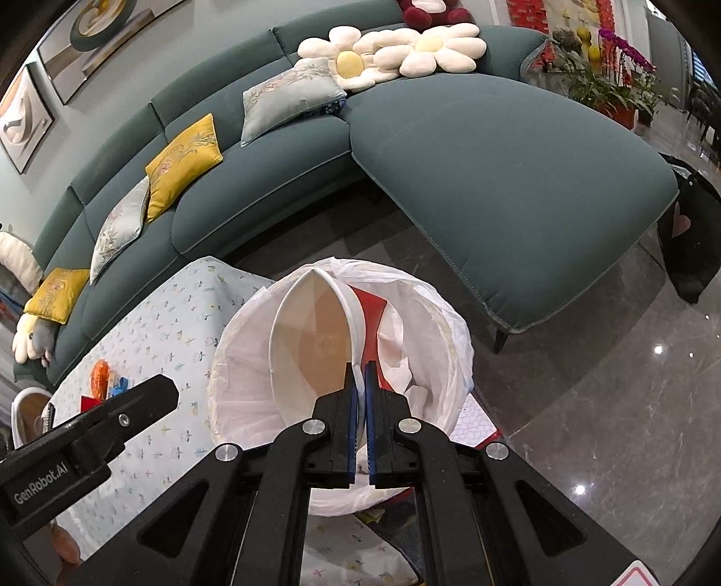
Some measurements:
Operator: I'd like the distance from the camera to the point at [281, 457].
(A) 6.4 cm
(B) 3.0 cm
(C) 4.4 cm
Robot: (A) 6.4 cm
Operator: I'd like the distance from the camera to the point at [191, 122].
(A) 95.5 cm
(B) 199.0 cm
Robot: (A) 95.5 cm
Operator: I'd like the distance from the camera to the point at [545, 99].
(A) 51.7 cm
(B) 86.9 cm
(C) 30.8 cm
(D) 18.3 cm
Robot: (A) 51.7 cm
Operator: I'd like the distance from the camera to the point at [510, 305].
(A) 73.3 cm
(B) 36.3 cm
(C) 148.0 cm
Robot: (B) 36.3 cm
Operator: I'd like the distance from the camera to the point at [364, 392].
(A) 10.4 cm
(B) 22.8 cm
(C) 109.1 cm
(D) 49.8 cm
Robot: (A) 10.4 cm
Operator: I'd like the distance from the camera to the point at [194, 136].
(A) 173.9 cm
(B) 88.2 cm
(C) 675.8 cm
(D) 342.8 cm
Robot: (B) 88.2 cm
